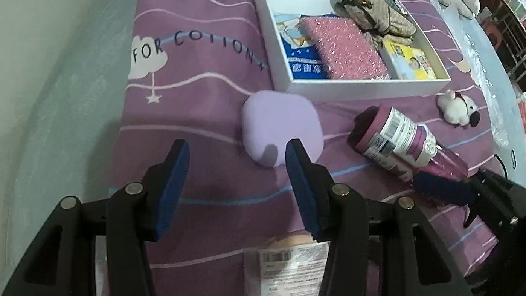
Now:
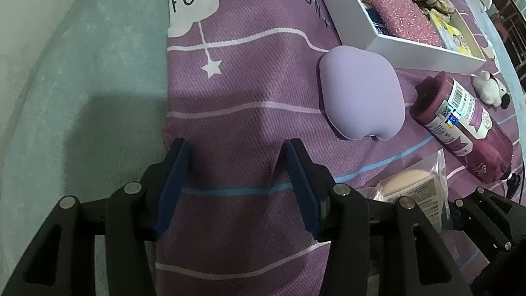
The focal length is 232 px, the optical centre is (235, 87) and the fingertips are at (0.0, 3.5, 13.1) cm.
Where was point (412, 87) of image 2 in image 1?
[347, 118]
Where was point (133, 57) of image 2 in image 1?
[101, 103]
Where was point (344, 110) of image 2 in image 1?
[257, 146]
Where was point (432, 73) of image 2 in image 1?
[376, 102]
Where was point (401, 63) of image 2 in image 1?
[335, 97]
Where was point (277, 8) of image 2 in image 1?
[207, 59]
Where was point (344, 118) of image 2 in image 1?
[259, 152]
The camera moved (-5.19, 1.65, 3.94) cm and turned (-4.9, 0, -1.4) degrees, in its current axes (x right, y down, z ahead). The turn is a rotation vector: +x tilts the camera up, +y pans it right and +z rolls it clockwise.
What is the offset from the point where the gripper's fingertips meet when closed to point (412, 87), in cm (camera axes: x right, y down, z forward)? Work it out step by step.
In image 1: (347, 118)
Lens distortion: too large to triangulate
Depth by eye ≈ 16.8 cm
Right of the camera ≈ 16.4 cm
Down from the camera ≈ 0.0 cm
From the fingertips = (right, down, depth) - fingertips = (16.4, 0.0, 16.8) - (0.0, 3.5, 13.1) = (16.4, -3.5, 3.7) cm
Would closing now pinch that exact spot? no
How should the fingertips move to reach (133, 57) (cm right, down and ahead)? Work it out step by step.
In image 1: (101, 103)
Lens distortion: too large to triangulate
Depth by eye ≈ 14.7 cm
Right of the camera ≈ -7.0 cm
Down from the camera ≈ -2.0 cm
From the fingertips = (right, down, depth) - fingertips = (-7.0, -2.0, 14.7) - (0.0, 3.5, 13.1) = (-7.0, -5.5, 1.6) cm
Would closing now pinch that exact spot? no
